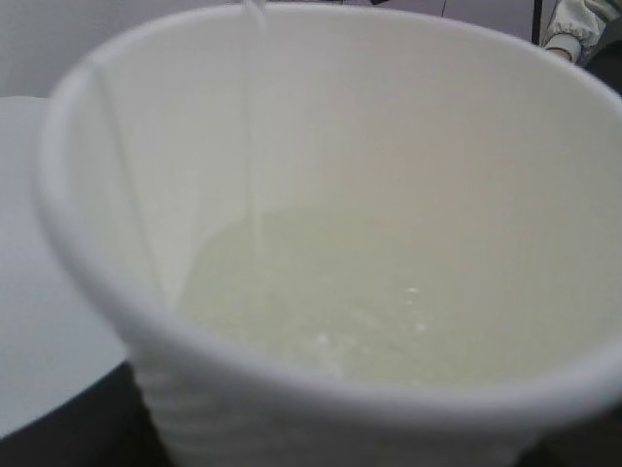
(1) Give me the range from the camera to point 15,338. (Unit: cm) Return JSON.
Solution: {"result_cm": 30.9}
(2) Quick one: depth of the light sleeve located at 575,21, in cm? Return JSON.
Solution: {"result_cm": 97.8}
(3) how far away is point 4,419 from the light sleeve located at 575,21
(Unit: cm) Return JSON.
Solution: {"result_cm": 112.5}
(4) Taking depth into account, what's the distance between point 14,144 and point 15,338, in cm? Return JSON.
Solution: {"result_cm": 27.0}
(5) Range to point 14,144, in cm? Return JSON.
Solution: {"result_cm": 49.9}
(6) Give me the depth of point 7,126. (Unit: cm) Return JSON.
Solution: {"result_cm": 53.2}
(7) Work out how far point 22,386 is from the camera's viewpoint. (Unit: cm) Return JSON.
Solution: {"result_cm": 28.1}
